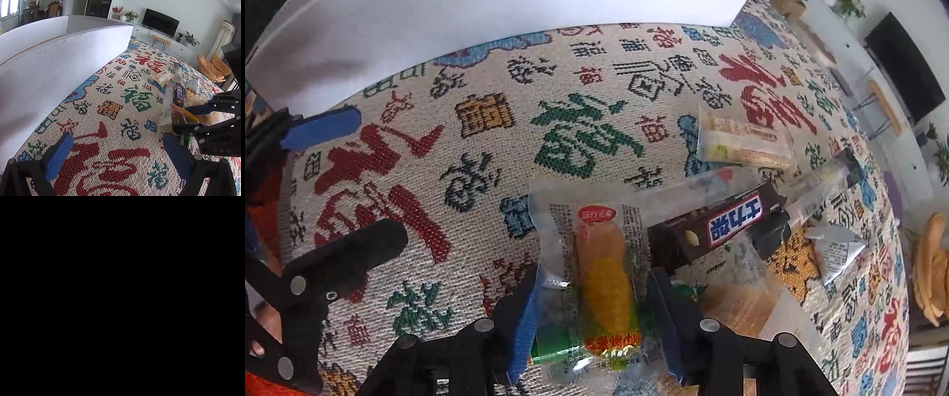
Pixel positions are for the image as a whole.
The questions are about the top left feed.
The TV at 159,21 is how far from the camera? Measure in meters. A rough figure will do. About 2.18 m
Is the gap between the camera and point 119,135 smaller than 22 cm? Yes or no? Yes
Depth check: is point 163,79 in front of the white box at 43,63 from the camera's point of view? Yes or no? No
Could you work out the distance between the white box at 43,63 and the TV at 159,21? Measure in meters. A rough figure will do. About 2.99 m
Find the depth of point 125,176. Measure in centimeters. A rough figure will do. About 11 cm
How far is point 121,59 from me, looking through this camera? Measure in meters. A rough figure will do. About 0.33 m
